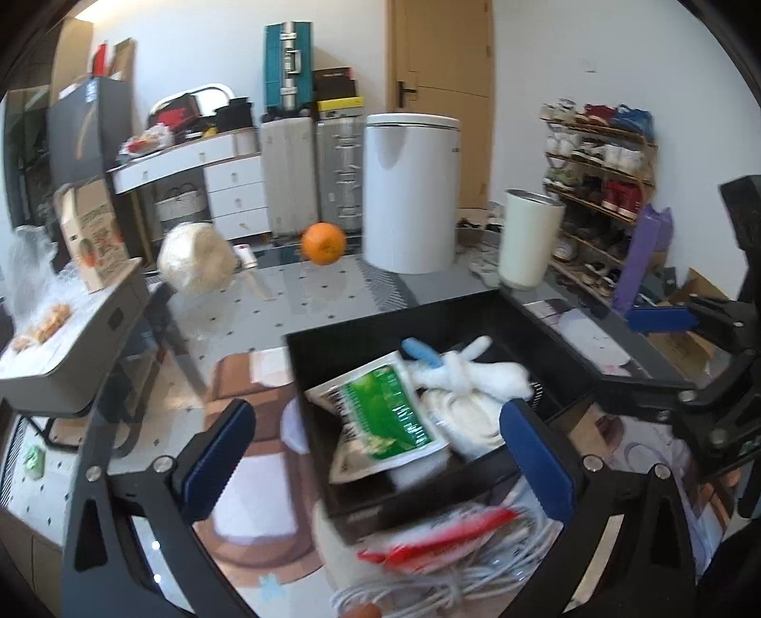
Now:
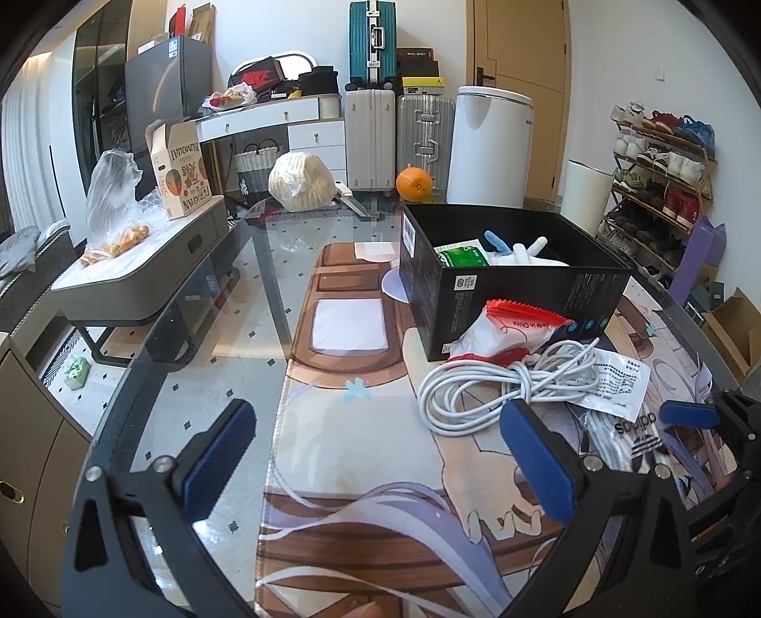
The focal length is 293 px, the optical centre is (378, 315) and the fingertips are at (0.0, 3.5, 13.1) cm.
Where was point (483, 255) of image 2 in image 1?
[403, 377]
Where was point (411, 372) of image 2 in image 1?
[326, 563]
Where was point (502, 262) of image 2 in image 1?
[428, 383]
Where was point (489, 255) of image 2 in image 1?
[411, 372]
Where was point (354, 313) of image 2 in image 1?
[254, 479]
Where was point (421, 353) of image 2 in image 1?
[333, 535]
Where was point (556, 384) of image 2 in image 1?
[498, 579]
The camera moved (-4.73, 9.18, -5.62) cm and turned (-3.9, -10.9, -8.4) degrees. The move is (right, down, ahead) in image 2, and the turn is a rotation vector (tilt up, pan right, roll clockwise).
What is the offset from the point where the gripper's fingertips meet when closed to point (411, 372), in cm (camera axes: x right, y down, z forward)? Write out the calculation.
In image 1: (326, 563)
Lens distortion: too large to triangulate
Depth by eye ≈ 19.3 cm
Right of the camera = (x - centre x) · depth / focal length = (411 - 378) · 19.3 / 293 = 2.2 cm
Down from the camera = (y - centre y) · depth / focal length = (372 - 315) · 19.3 / 293 = 3.8 cm
Offset = (right, down, depth) - fingertips = (2.2, 3.8, 19.3) - (0.0, 3.5, 13.1) = (2.2, 0.3, 6.2) cm
Would the fingertips close on that exact spot? no
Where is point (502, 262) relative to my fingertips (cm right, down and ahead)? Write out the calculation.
In image 1: (428, 383)
Lens distortion: small
With the camera's turn undone = (428, 383) rotated by (3.9, 10.9, 8.4) degrees = (477, 376)
Disparity in y = 376 - 262 = 114 px
Pixels from centre = 376 - 315 = 61 px
Depth = (focal length · move down - pixels from centre · move ahead) / disparity = (293 · 9.18 - 61 · (-5.62)) / 114 = (2689.74 - (-342.82)) / 114 = 3032.56 / 114 = 26.6 cm
Right of the camera ≈ 12.1 cm
Down from the camera ≈ -5.3 cm
Offset = (right, down, depth) - fingertips = (12.1, -5.3, 26.6) - (0.0, 3.5, 13.1) = (12.1, -8.8, 13.5) cm
Would the fingertips close on that exact spot? no
